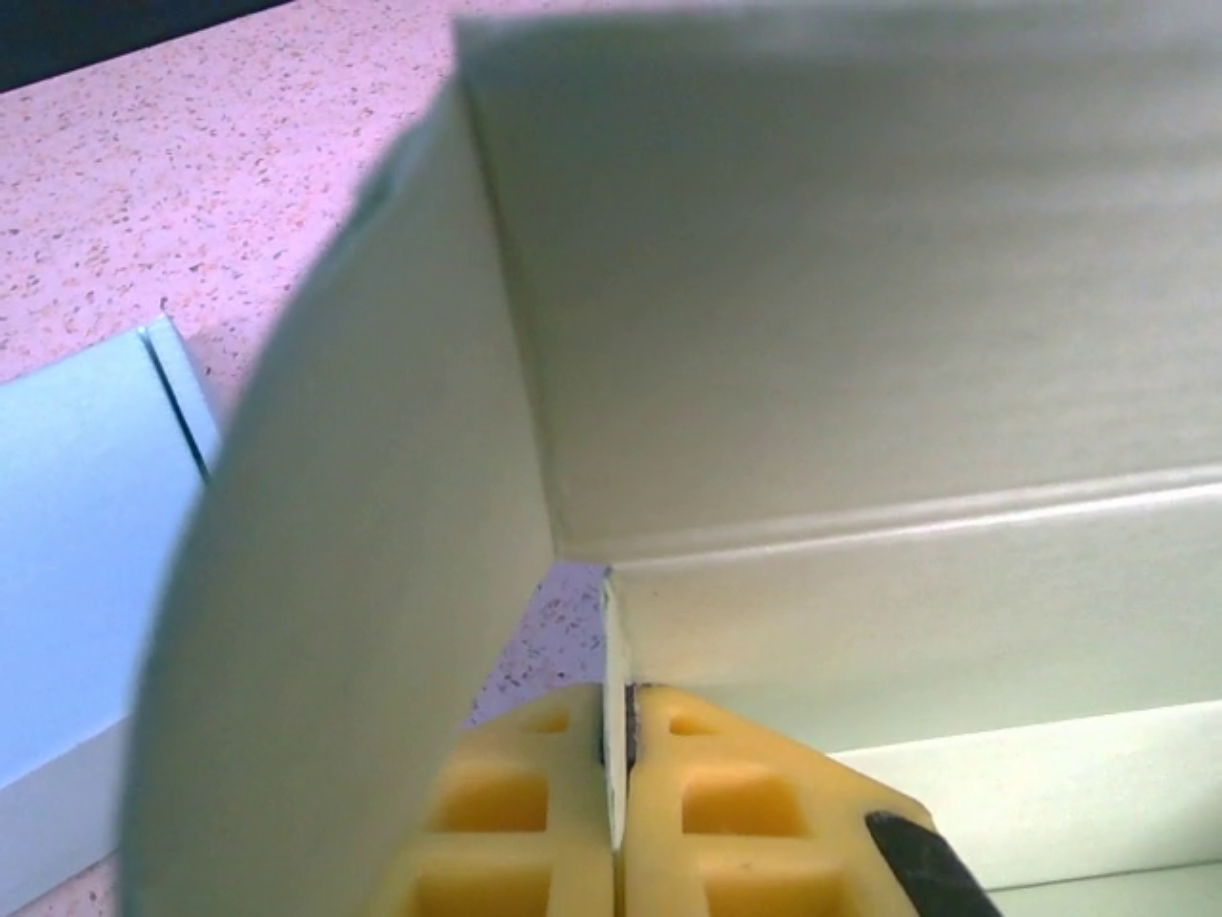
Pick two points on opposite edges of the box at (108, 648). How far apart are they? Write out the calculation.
Actual size: about 12.2 cm
Opposite edges: (108, 341), (108, 853)
Apparent size = 853 - 341 = 512 px
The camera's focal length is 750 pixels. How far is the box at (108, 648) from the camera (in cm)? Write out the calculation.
Distance = focal length * actual size / apparent size = 750 * 12.2 / 512 = 17.9 cm
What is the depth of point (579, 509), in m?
0.076
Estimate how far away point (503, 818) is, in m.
0.069
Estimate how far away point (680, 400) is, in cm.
6.7
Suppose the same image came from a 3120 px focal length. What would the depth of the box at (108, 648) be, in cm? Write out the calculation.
Distance = focal length * actual size / apparent size = 3120 * 12.2 / 512 = 74.3 cm
